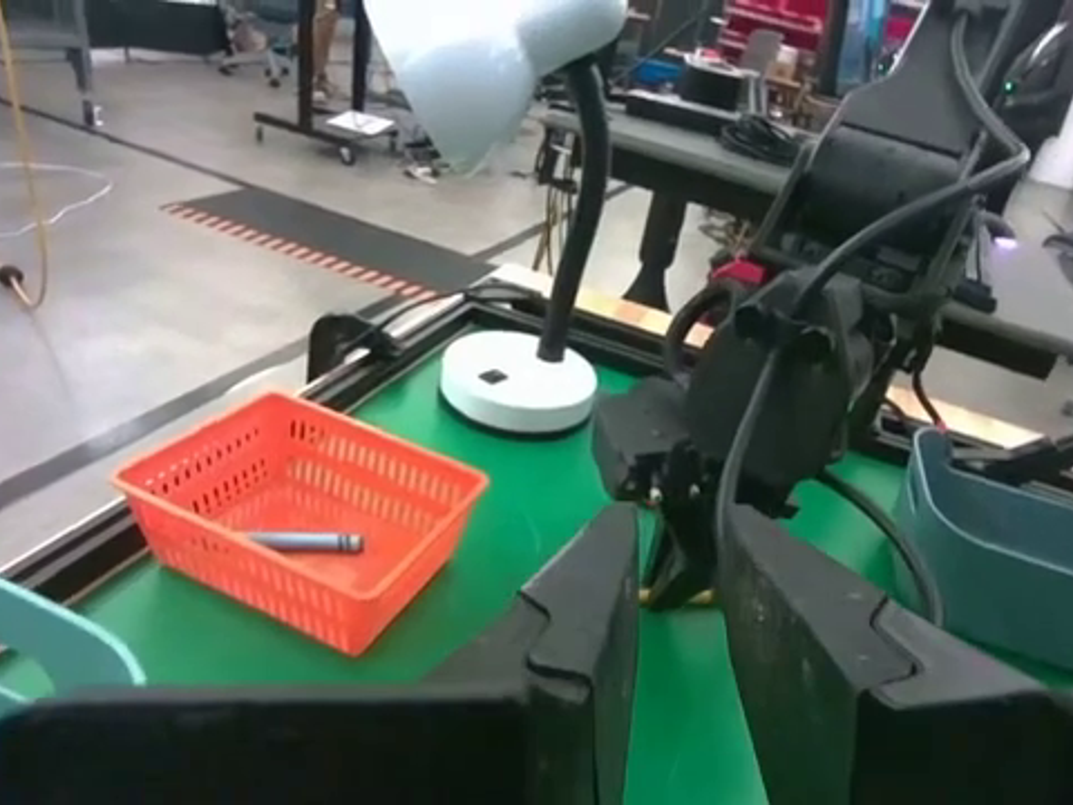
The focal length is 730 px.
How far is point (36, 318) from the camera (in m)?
2.075
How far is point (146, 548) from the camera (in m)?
0.377
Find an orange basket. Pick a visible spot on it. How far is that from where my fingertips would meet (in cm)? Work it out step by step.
Where the fingertips would meet: pixel (683, 535), depth ≈ 11.0 cm
Orange basket: pixel (285, 468), depth ≈ 44.2 cm
Forward = object depth − fingertip depth = 44.2 − 11.0 = 33.2 cm
Right of the fingertips ≈ -21.3 cm
Down from the fingertips ≈ 1.7 cm
Straight-line distance = √(forward² + right² + down²) = √(33.2² + (-21.3)² + 1.7²) = 39.5 cm
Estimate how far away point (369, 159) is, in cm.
408.8
